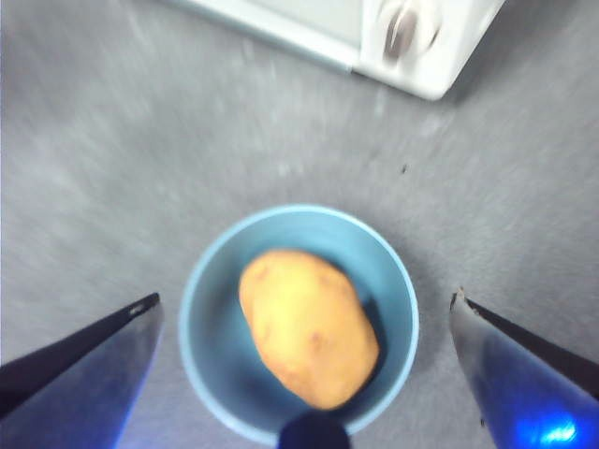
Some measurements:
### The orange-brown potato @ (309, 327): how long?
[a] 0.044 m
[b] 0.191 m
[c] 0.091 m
c

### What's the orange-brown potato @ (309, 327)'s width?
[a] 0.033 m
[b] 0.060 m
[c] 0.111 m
b

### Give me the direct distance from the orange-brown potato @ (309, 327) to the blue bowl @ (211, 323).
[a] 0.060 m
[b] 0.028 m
a

